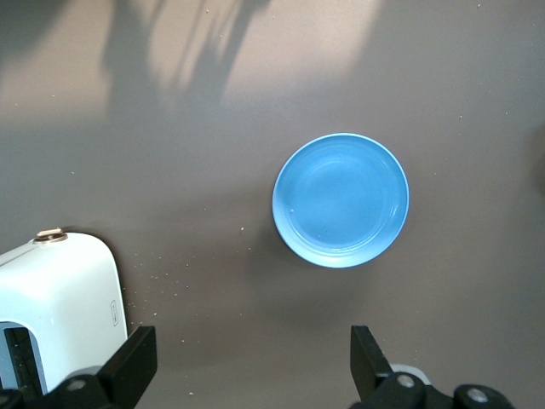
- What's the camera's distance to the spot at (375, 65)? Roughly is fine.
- 47 centimetres
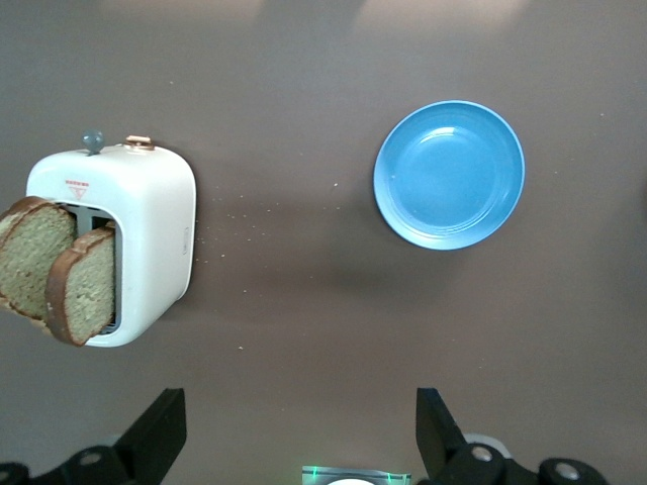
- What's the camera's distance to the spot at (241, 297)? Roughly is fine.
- 61 centimetres
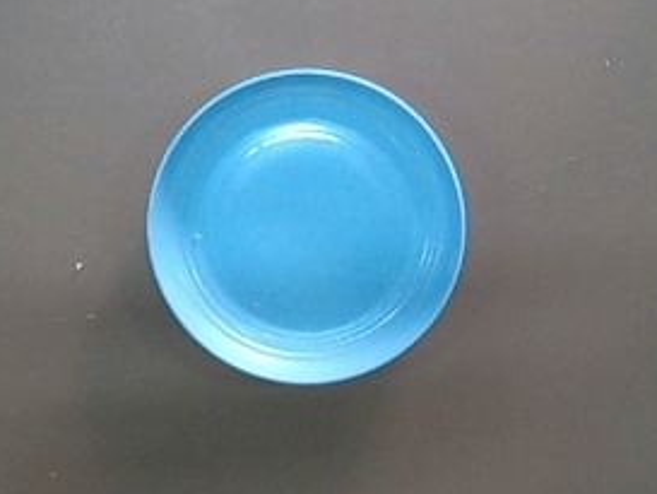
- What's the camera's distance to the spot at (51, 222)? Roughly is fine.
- 60 centimetres
